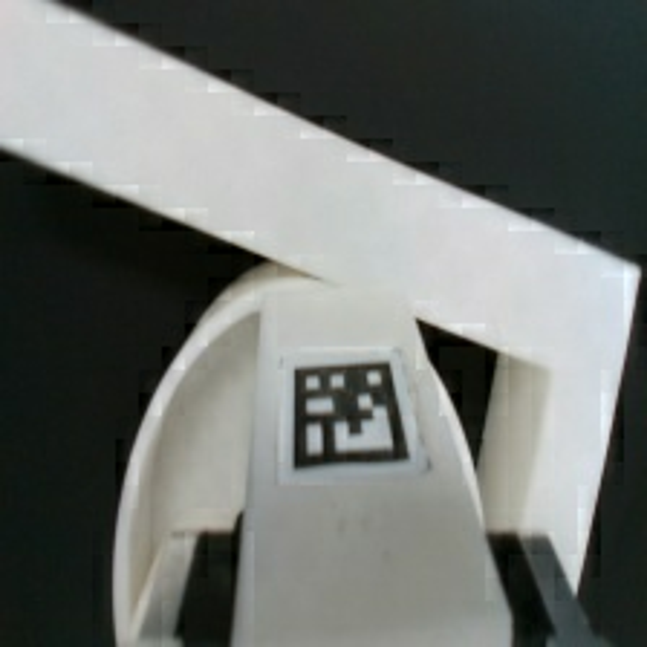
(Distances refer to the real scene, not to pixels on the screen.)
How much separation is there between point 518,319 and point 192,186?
8.3 cm

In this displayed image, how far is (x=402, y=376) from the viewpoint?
84 millimetres

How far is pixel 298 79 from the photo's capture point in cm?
13.5

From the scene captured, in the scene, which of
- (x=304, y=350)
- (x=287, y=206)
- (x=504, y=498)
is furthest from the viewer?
(x=504, y=498)

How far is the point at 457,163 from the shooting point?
0.141 m

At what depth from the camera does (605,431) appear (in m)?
0.123

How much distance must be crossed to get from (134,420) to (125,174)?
56 mm

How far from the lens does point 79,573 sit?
0.152 m

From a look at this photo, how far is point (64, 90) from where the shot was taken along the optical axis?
0.104m

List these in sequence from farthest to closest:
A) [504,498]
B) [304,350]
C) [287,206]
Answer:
1. [504,498]
2. [287,206]
3. [304,350]

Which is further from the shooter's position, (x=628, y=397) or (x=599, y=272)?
(x=628, y=397)

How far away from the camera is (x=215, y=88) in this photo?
105 millimetres

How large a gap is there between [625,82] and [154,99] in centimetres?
13.7

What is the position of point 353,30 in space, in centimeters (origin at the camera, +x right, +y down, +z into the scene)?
(0.8, -4.8, 13.4)

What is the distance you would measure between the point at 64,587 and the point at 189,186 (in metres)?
0.098

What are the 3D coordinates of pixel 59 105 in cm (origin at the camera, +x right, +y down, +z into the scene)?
(-6.1, -2.7, 10.4)

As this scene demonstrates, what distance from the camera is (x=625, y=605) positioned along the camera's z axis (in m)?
0.166

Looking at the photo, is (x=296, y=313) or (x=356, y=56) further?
(x=356, y=56)

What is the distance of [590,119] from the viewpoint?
0.141m

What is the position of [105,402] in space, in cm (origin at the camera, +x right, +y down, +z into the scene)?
(-7.0, 1.5, 14.5)

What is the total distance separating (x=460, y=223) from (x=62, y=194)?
11.4 centimetres

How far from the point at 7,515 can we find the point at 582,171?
0.194m
